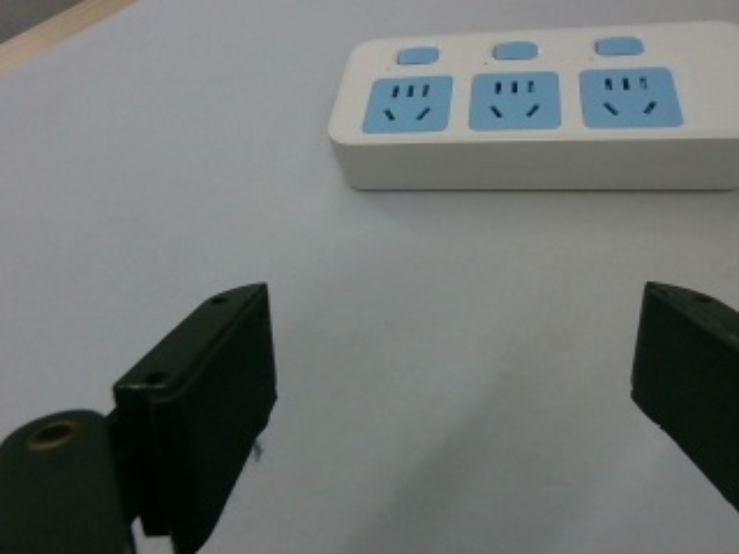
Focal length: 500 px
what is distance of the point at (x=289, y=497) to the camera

Approximately 15.7 cm

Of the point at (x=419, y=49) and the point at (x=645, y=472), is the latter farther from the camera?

No

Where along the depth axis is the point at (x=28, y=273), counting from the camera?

Approximately 23.5 cm

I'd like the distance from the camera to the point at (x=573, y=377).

Approximately 15.8 cm

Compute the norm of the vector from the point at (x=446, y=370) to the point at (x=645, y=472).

Approximately 6.7 cm

